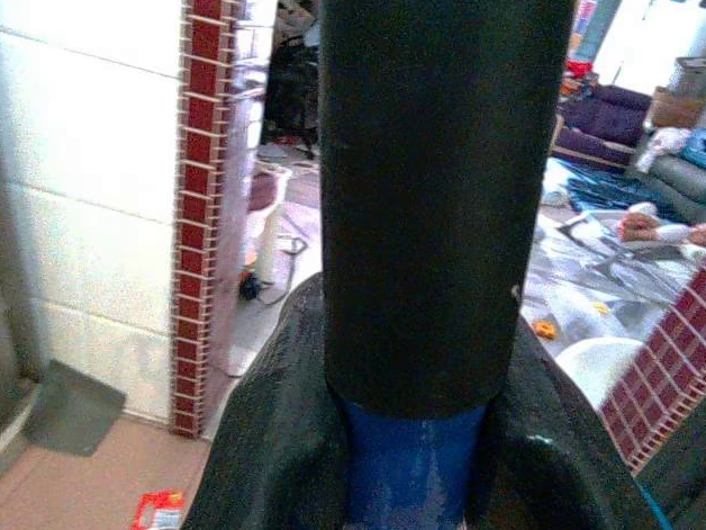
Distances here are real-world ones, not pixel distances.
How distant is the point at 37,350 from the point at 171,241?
0.458 metres

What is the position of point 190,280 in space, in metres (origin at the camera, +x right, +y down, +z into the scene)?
(-0.280, 0.027, 0.788)

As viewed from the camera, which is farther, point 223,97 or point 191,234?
point 191,234

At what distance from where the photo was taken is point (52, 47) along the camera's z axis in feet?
2.112

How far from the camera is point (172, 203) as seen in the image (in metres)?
0.727

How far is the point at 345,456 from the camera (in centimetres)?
6.0

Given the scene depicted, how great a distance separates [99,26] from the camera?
24.30 inches

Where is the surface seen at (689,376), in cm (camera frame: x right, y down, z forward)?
(60.9, 20.1, 82.4)

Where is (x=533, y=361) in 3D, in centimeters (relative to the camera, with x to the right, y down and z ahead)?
(2.7, 1.4, 6.8)

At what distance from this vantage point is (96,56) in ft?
2.093

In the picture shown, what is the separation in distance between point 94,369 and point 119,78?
0.613 m

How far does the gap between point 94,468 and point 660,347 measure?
3.772ft

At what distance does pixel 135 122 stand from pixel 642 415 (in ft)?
3.510

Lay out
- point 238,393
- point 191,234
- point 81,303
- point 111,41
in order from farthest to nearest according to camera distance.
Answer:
1. point 81,303
2. point 191,234
3. point 111,41
4. point 238,393

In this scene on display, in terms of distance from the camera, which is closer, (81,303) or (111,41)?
(111,41)

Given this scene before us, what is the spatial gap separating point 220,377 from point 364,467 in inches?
41.09

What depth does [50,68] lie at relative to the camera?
659mm

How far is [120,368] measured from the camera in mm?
944

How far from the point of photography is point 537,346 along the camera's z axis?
0.073 m

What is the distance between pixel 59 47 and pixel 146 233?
0.291 metres

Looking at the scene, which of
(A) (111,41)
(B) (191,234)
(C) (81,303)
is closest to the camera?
(A) (111,41)

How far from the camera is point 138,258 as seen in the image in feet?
2.617

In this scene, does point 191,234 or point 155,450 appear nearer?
point 191,234
